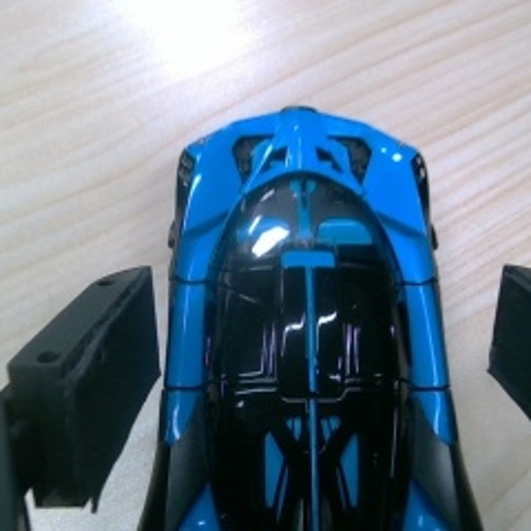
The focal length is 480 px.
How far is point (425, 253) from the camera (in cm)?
10.0
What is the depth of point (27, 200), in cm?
15.1
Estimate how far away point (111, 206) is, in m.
0.150
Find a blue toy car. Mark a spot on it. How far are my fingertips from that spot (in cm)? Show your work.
Where the fingertips would meet: pixel (320, 297), depth ≈ 11.4 cm
Blue toy car: pixel (308, 434), depth ≈ 7.8 cm
Forward = object depth - fingertip depth = 7.8 - 11.4 = -3.6 cm
Right of the fingertips ≈ -0.5 cm
Down from the fingertips ≈ 2.0 cm
Distance = √(forward² + right² + down²) = √((-3.6)² + (-0.5)² + 2.0²) = 4.1 cm
